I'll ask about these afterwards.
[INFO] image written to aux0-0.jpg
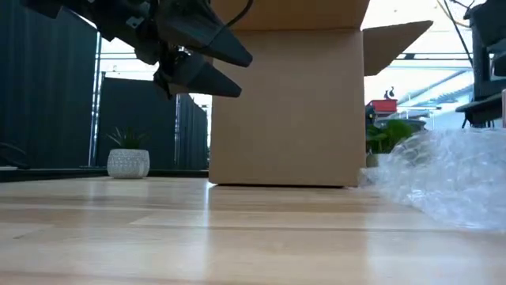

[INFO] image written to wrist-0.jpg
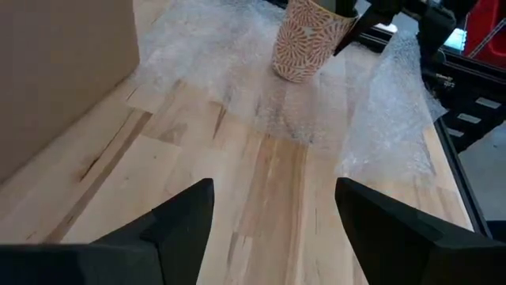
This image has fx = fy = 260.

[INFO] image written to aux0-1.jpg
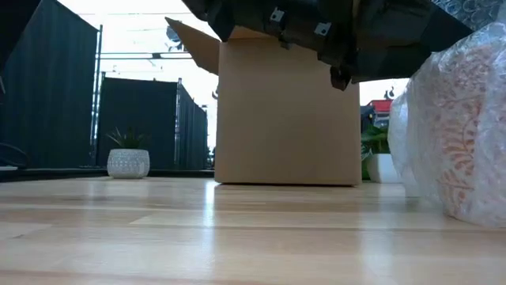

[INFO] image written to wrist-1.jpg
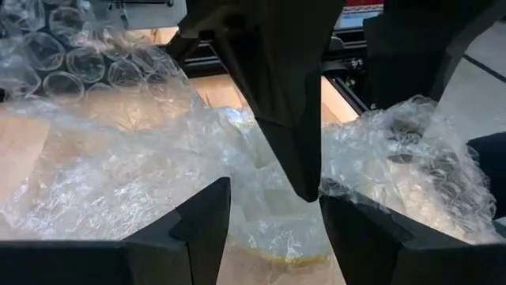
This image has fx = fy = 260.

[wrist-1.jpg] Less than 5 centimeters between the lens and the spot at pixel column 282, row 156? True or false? False.
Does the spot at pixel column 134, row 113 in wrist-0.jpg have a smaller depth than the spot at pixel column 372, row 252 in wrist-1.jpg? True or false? False.
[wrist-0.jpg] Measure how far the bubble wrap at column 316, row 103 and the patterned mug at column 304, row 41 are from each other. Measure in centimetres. 8.2
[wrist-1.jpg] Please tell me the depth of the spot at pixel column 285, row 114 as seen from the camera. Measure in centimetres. 9.2
